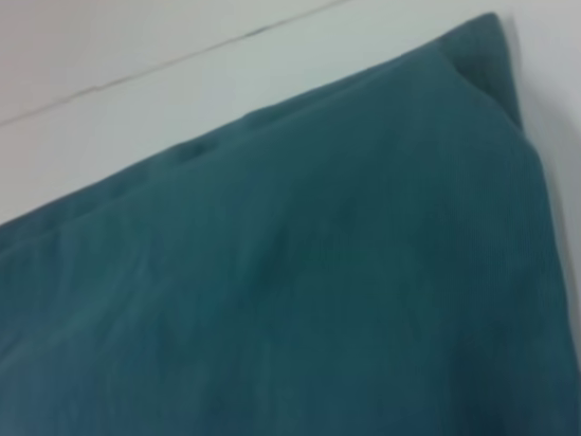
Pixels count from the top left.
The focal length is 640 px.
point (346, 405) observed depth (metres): 0.229
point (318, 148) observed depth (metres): 0.280
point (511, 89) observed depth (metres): 0.272
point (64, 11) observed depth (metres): 0.543
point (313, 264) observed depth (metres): 0.262
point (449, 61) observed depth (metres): 0.276
